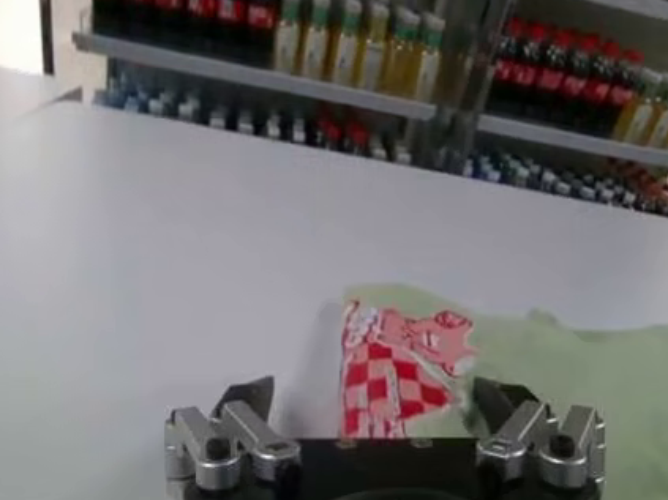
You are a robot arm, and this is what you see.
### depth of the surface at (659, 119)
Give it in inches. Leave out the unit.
54.8

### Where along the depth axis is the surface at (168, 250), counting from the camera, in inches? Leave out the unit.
13.1

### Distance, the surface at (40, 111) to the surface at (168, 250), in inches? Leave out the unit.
10.6

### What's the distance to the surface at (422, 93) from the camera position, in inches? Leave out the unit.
51.6

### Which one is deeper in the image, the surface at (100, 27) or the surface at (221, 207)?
surface at (100, 27)

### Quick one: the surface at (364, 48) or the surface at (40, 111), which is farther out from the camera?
surface at (364, 48)

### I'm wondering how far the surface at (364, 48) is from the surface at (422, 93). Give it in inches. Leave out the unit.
7.3

